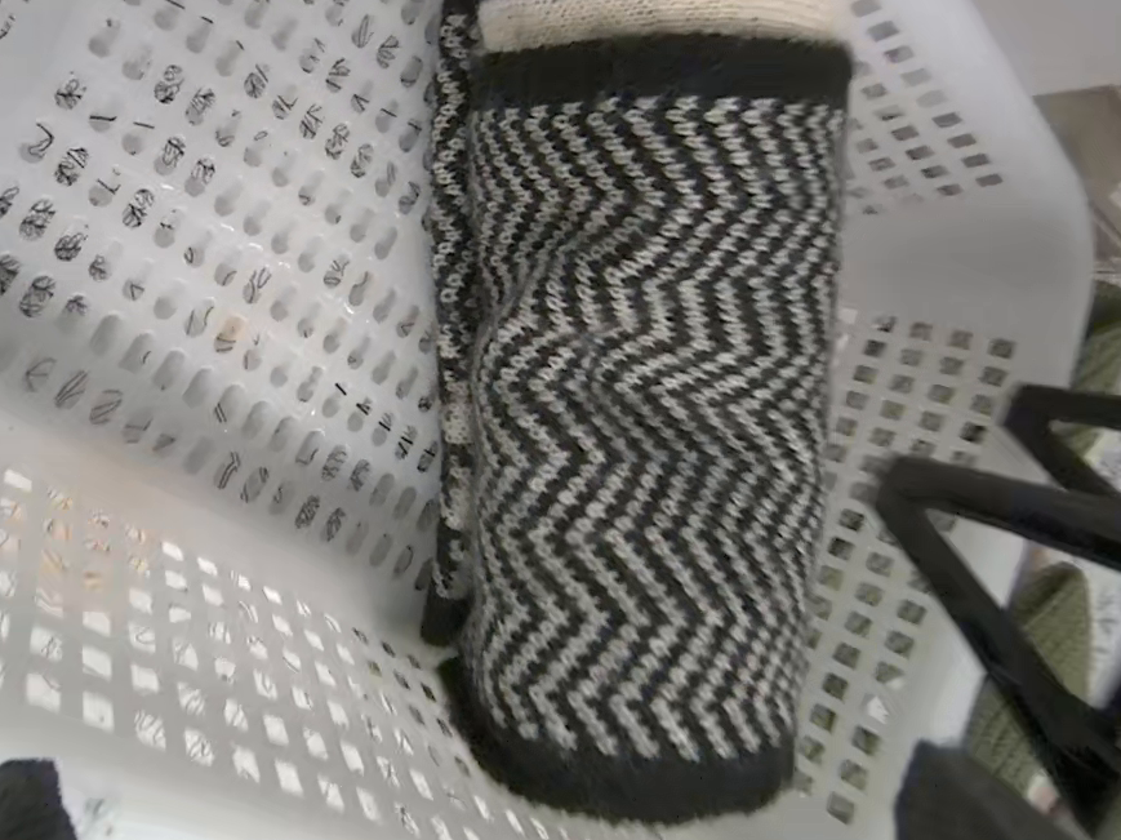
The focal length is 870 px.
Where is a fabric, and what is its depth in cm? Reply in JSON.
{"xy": [648, 213], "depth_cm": 23.1}
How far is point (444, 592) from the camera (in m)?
0.285
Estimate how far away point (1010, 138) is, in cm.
27.9
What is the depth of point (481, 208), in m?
0.259
